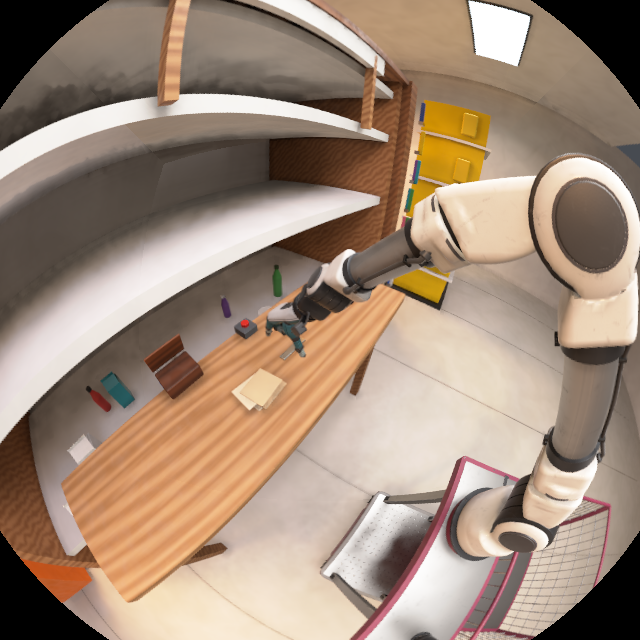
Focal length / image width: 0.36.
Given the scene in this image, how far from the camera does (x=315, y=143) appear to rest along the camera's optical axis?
1.30 m

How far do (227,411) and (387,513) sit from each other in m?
0.93

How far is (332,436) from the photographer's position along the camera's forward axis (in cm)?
127.2

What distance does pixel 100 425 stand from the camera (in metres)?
0.68

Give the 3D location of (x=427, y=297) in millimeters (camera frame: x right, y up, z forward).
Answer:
(1181, 247, 2343)

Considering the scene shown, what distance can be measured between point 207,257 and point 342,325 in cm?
51.1

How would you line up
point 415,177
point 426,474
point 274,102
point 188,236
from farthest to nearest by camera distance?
point 415,177 → point 426,474 → point 188,236 → point 274,102

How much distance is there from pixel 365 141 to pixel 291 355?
1.35m

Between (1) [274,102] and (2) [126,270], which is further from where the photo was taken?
(2) [126,270]

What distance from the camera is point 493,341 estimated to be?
1.96 metres

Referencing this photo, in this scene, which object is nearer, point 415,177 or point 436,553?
point 436,553

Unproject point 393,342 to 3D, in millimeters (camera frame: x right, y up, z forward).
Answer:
(626, -192, 1894)

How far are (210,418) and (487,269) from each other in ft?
14.50

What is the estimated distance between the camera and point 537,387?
149.0 centimetres

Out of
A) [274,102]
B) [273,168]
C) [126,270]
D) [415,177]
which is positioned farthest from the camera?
[273,168]

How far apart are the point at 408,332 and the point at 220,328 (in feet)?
5.16

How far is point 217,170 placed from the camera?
1.27 metres

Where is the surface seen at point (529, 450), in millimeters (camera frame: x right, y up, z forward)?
(1630, -1015, 1054)

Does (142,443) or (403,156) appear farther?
(403,156)

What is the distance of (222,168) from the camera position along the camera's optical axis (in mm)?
1293

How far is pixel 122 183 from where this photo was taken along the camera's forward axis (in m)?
0.78

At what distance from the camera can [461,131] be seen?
1213 millimetres

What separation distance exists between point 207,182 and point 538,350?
12.095ft
